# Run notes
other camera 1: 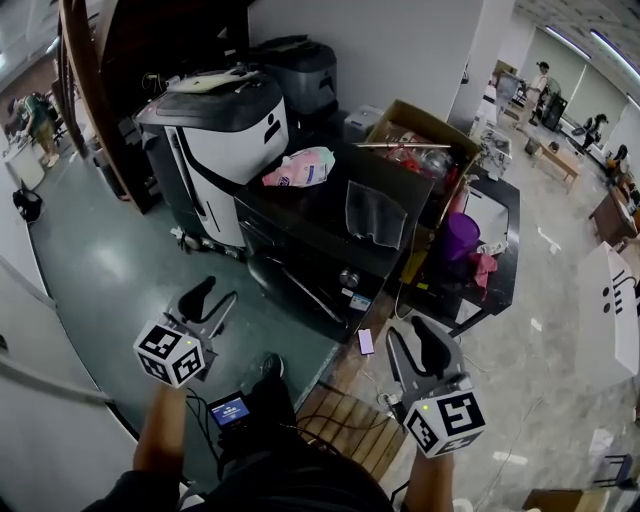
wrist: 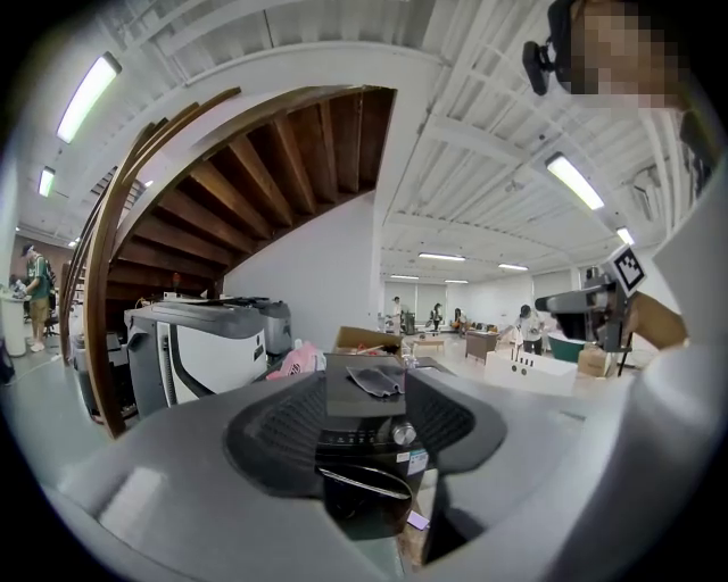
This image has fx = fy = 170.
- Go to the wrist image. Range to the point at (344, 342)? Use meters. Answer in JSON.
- {"estimate_m": 1.38}
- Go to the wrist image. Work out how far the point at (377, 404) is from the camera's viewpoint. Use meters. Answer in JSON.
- {"estimate_m": 0.43}
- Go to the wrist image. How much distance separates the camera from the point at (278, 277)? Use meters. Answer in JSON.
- {"estimate_m": 1.71}
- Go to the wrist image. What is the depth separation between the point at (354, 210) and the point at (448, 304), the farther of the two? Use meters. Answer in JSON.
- {"estimate_m": 3.28}
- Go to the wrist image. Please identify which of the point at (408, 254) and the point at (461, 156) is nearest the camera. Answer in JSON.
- {"estimate": "point at (461, 156)"}
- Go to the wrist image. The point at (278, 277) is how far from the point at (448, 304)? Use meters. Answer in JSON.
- {"estimate_m": 4.98}
